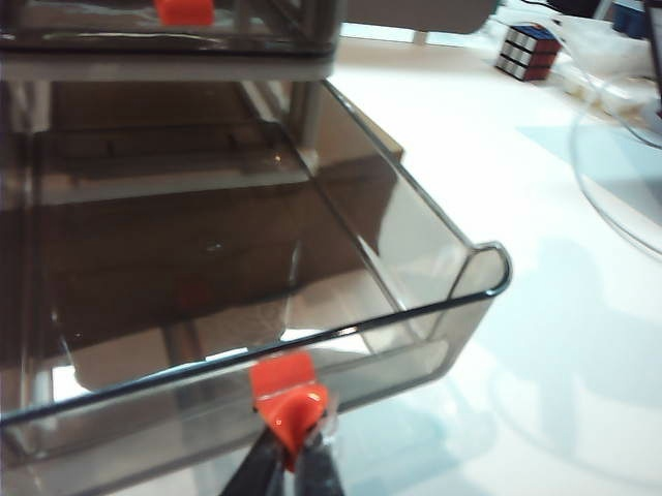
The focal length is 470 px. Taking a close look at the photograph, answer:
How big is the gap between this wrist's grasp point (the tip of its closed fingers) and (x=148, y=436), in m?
0.042

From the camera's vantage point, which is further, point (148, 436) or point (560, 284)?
point (560, 284)

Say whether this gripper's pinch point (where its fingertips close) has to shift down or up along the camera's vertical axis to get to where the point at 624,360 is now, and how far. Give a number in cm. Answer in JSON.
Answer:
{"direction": "down", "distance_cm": 3.2}

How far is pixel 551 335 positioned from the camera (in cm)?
30.5

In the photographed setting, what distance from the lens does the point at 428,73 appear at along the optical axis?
2.163ft

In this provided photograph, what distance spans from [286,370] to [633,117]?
2.287ft

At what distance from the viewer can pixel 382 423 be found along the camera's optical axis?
0.775 feet

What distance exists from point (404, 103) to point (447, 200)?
0.202 metres

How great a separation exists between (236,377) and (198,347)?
5.72 inches

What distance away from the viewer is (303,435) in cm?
10.4

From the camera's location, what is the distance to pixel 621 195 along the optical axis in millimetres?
474

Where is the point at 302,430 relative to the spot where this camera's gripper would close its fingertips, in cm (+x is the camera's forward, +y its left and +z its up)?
(1.1, -0.1, -0.3)

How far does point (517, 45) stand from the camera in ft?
2.283

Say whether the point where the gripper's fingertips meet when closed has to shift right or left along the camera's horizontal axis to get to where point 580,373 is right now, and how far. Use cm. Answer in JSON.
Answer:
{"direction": "right", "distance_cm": 15.4}

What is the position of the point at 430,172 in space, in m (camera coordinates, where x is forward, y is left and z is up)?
(0.446, -0.087, 0.074)

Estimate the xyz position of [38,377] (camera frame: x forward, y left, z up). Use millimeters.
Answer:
(215, 137, -59)

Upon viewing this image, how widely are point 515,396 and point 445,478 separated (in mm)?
70

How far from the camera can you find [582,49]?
0.644 metres

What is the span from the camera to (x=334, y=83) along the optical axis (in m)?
0.574

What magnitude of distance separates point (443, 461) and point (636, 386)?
141 mm

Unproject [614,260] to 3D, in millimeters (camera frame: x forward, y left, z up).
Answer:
(382, -223, -9)

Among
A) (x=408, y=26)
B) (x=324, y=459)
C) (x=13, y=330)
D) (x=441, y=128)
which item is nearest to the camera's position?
(x=324, y=459)

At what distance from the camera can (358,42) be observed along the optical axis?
715 mm

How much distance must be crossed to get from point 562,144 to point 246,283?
1.442ft

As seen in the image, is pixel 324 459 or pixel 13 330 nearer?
pixel 324 459

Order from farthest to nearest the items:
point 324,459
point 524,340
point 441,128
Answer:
point 441,128
point 524,340
point 324,459

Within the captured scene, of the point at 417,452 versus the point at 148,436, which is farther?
the point at 417,452
